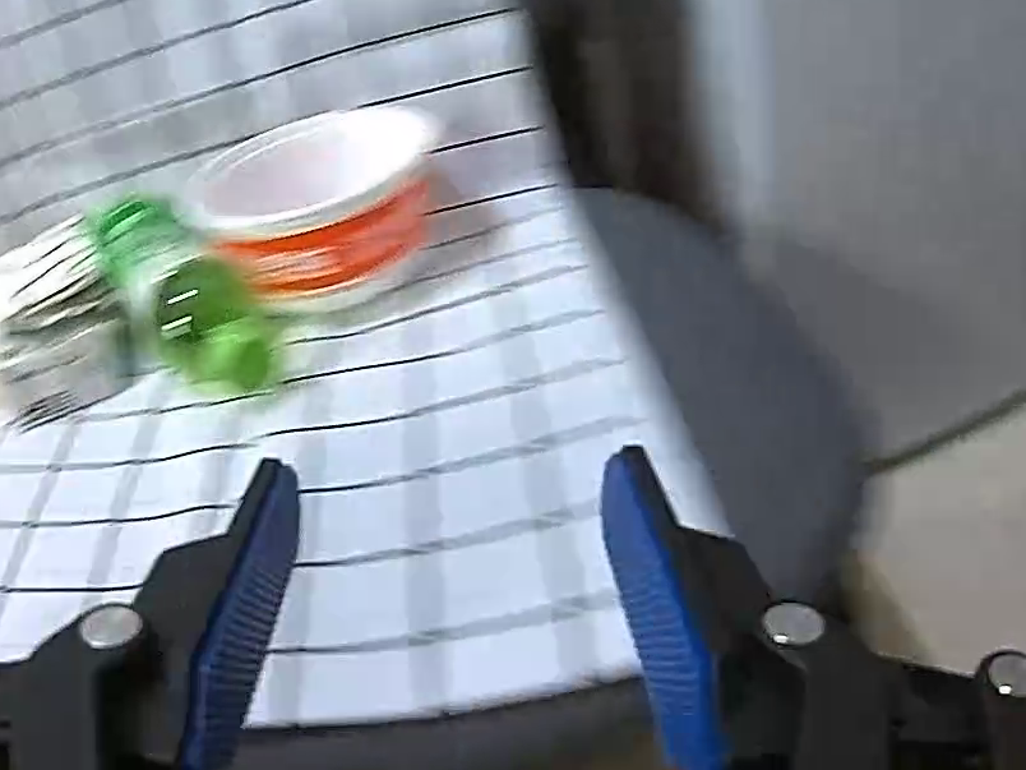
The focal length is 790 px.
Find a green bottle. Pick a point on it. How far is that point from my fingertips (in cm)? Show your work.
Where the fingertips would meet: pixel (451, 504), depth ≈ 12.9 cm
Green bottle: pixel (204, 321), depth ≈ 37.2 cm
Ahead = object depth − fingertip depth = 37.2 − 12.9 = 24.3 cm
Right of the fingertips ≈ -11.8 cm
Down from the fingertips ≈ -2.0 cm
Total distance = √(ahead² + right² + down²) = √(24.3² + (-11.8)² + (-2.0)²) = 27.1 cm
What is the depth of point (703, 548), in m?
0.09
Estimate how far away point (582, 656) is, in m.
0.22
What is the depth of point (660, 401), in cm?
29.4
